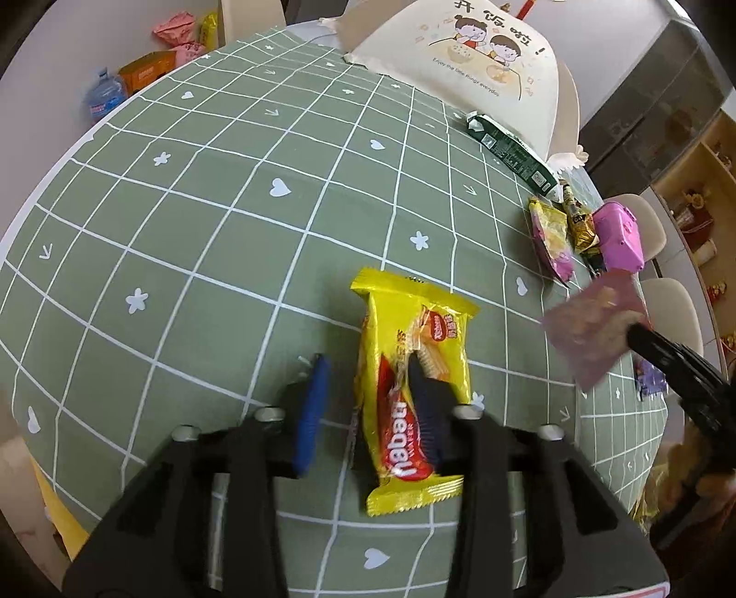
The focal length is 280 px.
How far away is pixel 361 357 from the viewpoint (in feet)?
0.406

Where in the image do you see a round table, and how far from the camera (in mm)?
(193, 239), 134 mm

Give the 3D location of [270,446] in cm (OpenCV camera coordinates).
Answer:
(-2.6, 4.2, 6.6)

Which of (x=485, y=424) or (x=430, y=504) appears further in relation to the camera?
(x=430, y=504)

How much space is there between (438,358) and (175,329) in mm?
128

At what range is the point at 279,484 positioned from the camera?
0.098 m

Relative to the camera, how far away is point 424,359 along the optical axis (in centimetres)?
12.4

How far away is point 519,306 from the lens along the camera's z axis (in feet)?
0.647

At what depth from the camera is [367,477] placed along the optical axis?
113mm

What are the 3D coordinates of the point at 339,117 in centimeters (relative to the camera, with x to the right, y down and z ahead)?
(-2.5, -16.5, 22.8)

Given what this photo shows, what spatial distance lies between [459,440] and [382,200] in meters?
0.166

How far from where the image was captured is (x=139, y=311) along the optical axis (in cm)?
10.7

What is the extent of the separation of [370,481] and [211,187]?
0.189 meters

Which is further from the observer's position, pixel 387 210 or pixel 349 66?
pixel 349 66

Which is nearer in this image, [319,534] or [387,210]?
[319,534]

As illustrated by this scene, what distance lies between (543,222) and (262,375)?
0.885 ft

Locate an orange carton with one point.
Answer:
(147, 74)

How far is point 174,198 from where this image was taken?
0.456ft

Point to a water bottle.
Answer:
(104,99)

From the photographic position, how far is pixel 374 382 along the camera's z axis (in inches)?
4.29
